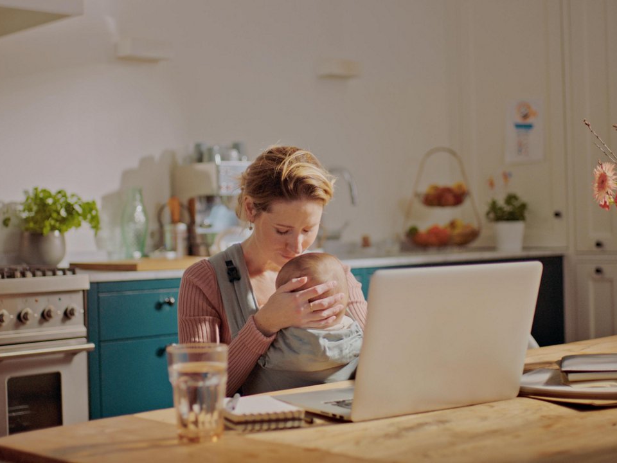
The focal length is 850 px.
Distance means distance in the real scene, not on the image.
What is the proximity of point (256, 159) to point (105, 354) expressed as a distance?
1260mm

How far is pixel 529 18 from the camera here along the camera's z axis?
4.62m

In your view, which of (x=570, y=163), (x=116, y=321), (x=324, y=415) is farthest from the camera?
(x=570, y=163)

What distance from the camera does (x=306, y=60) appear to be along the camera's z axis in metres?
4.42

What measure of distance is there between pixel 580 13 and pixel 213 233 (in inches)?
87.5

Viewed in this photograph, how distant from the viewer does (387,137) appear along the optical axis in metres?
4.75

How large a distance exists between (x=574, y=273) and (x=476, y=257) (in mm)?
601

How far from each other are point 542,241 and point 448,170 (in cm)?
72

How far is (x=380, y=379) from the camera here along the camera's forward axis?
1.28 metres

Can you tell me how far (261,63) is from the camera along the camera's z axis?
421 centimetres

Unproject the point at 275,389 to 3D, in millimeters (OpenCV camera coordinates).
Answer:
(-69, 328, 1767)

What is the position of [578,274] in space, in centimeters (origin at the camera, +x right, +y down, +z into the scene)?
(139, 22, 445)

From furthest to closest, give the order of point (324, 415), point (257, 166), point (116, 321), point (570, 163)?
point (570, 163)
point (116, 321)
point (257, 166)
point (324, 415)

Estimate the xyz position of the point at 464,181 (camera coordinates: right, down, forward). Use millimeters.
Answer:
(895, -290, 4930)

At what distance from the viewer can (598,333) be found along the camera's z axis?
4388 millimetres

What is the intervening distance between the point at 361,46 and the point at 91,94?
64.6 inches

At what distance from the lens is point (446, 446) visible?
45.0 inches

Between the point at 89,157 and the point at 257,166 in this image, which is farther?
the point at 89,157

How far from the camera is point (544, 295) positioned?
14.5 feet

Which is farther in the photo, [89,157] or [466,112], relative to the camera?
[466,112]

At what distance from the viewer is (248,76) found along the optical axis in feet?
13.7

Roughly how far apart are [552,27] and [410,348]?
364cm

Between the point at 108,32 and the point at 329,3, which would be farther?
the point at 329,3
